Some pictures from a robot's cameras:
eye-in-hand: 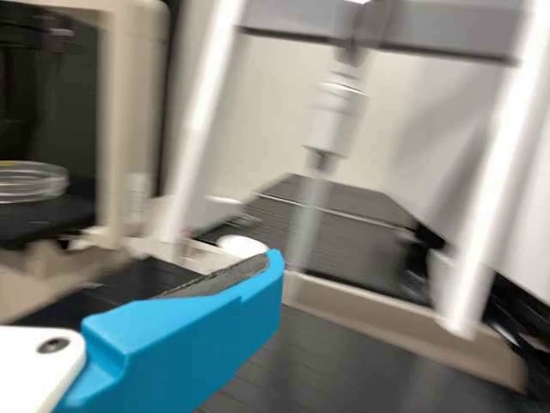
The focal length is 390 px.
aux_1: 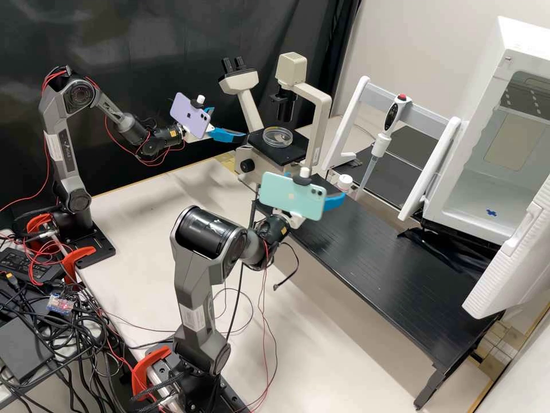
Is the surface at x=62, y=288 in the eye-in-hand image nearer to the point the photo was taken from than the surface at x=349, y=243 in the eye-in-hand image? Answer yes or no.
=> Yes.
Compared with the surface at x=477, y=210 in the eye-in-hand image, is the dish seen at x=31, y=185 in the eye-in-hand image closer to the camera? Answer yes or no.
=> No.
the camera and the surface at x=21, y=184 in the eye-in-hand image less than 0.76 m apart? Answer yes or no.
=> Yes.
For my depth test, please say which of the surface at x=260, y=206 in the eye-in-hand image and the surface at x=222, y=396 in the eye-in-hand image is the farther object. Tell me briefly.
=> The surface at x=260, y=206 in the eye-in-hand image lies farther out.
